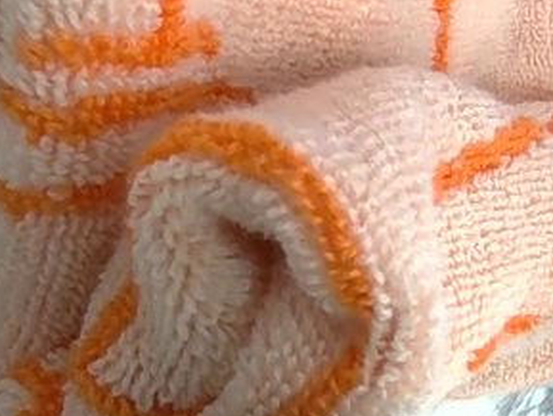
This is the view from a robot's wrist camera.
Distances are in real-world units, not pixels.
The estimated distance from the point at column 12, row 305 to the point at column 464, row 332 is 1.9in.
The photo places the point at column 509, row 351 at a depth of 4.4in.
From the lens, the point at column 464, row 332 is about 3.6in away.
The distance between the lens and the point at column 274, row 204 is 3.0in.
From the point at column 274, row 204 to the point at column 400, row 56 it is 2.1in.
